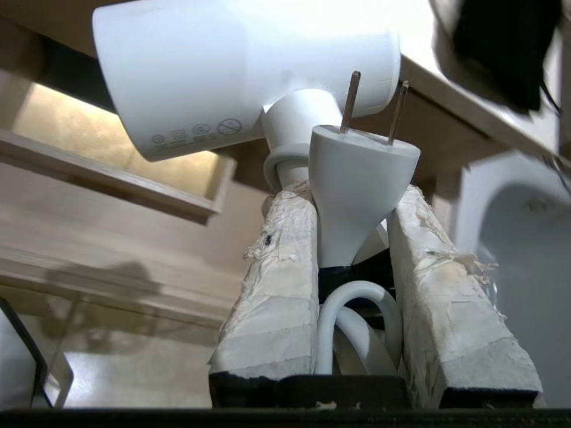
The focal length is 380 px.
<question>Estimate how far from the lens the spot at (198,330) is. Roughly is fine. Write numbers in words.</question>
<answer>forty-three inches</answer>
<question>Distance of the spot at (556,191) from camera < 20 inches? Write 1 for yes and 0 for no.</question>
<answer>0</answer>
<question>Of the spot at (498,191) and the spot at (140,349), which has the smaller depth?</question>
<answer>the spot at (498,191)</answer>
<question>Is distance camera to the spot at (554,389) smaller than 30 inches? Write 1 for yes and 0 for no.</question>
<answer>0</answer>
<question>What depth does the camera see the spot at (435,99) at? Roughly is fine. Write numbers in words.</question>
<answer>nineteen inches</answer>
<question>I need to know: is the spot at (542,267) over 30 inches from the camera? Write 1 for yes and 0 for no.</question>
<answer>1</answer>
<question>how far apart the spot at (542,267) and the spot at (554,389)
Roughly is fine. Write numbers in words.</question>
<answer>fourteen inches</answer>
<question>Taking depth into account, what's the distance between the spot at (140,349) and the spot at (198,330)? Roughly is fine. Write numbers in words.</question>
<answer>six inches</answer>
